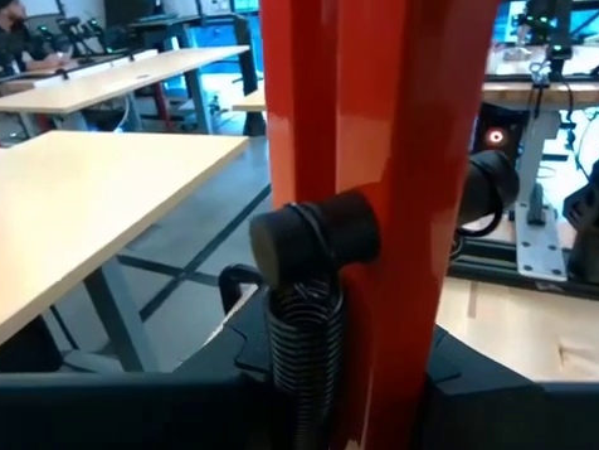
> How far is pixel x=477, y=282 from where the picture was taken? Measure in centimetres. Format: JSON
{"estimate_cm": 50}
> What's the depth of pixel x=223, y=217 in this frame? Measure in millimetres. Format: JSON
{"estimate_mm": 2360}
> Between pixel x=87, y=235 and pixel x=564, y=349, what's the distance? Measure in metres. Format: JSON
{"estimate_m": 0.72}
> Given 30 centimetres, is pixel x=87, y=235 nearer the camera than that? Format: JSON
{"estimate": false}
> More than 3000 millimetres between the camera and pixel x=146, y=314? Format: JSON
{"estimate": false}
